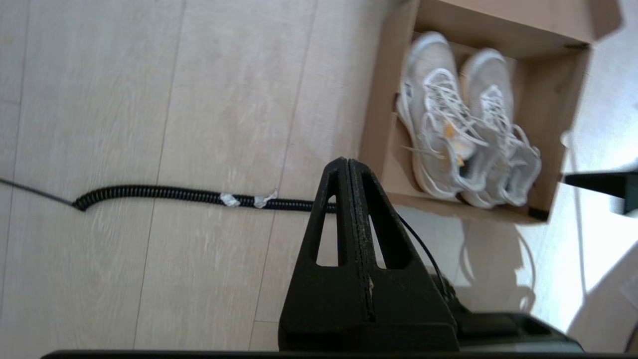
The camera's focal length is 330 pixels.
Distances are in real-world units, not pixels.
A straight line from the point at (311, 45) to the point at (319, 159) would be 200 mm long.
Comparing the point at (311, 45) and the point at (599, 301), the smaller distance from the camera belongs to the point at (311, 45).
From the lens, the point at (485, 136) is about 538 mm away.
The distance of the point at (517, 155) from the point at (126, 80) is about 647 mm.
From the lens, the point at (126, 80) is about 532 mm away.
